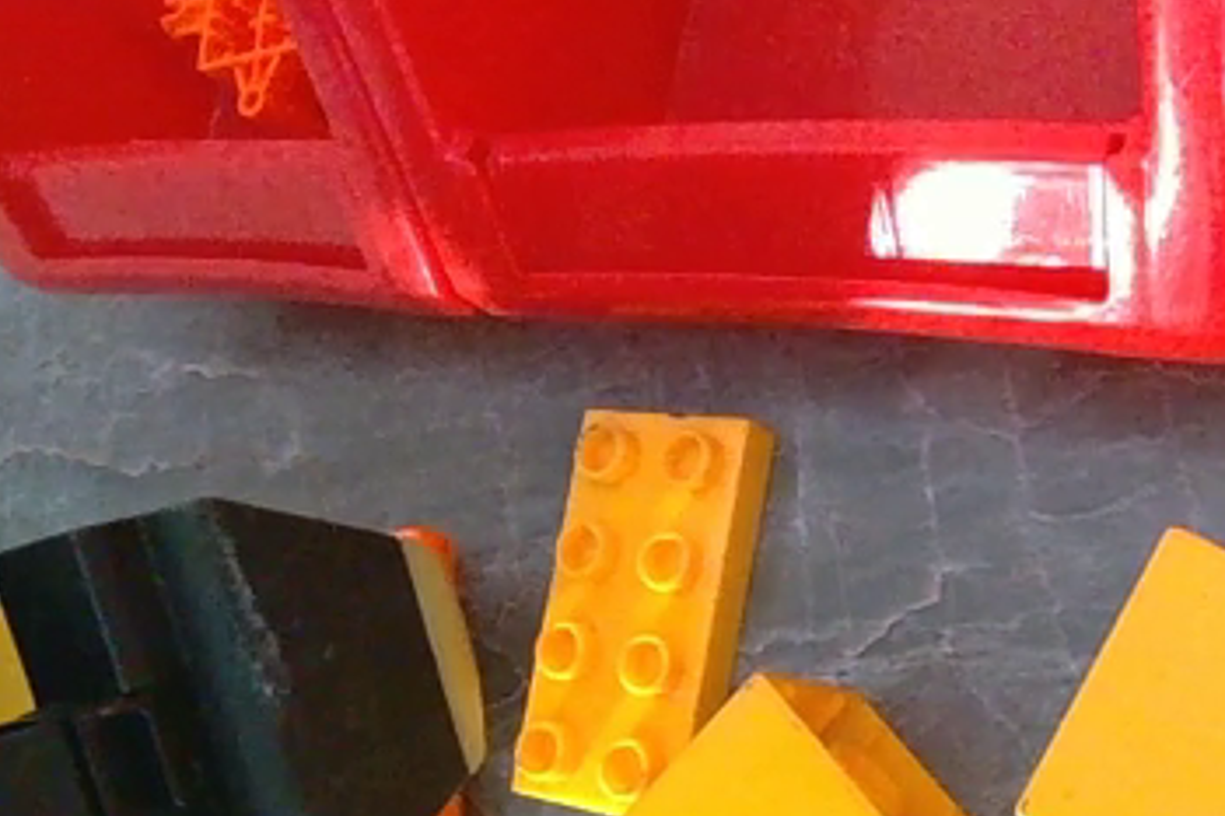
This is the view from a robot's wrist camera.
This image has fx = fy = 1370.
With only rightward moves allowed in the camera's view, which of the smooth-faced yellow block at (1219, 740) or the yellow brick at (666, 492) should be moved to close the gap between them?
the yellow brick
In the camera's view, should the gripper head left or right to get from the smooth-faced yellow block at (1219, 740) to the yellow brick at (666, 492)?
left
